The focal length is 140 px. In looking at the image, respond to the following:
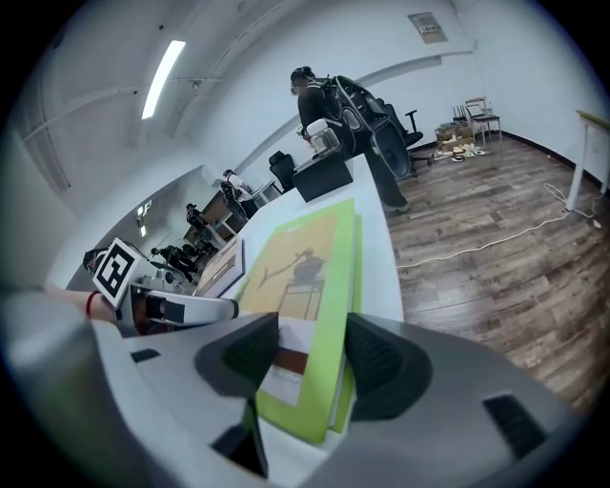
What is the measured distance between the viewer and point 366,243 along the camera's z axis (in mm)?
165

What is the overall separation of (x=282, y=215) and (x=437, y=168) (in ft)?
6.793

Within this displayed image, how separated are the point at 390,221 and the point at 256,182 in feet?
9.873

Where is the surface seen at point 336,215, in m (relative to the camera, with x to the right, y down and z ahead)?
(0.028, -0.028, 0.149)

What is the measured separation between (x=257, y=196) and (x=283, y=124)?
1.828 meters

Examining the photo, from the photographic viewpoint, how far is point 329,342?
7.8 centimetres

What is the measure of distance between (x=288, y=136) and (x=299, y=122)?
0.343m

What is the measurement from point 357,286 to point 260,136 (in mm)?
3187

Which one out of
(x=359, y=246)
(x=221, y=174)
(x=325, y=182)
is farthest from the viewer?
(x=221, y=174)

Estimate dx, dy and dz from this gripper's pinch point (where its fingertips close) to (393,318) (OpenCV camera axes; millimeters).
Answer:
(70, 5, -13)

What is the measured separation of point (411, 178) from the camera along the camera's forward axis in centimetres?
147.4

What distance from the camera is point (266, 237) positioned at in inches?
14.62

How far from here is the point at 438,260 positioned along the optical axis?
0.724 metres

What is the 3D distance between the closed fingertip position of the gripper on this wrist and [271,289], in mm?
38

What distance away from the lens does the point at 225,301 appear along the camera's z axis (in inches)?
5.85

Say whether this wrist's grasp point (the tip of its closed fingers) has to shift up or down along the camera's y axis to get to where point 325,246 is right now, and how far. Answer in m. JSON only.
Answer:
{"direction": "up", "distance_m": 0.050}

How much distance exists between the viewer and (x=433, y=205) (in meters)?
1.026

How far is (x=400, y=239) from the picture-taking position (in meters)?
1.012

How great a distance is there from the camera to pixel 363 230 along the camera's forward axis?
0.607 ft

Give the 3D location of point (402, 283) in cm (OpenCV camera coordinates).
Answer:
(56.4, 25.1, 78.1)

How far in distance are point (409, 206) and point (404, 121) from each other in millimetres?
1740

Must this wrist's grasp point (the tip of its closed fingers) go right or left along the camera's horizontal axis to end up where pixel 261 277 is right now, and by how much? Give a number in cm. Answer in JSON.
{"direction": "left", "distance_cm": 4.6}

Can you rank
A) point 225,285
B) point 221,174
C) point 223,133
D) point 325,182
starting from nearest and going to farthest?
point 225,285
point 325,182
point 223,133
point 221,174

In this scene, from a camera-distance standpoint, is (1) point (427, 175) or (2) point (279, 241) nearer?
(2) point (279, 241)

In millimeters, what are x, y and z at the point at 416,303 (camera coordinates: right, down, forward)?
(580, 336, 656)

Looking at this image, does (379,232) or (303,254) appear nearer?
(303,254)

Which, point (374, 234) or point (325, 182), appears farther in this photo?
point (325, 182)
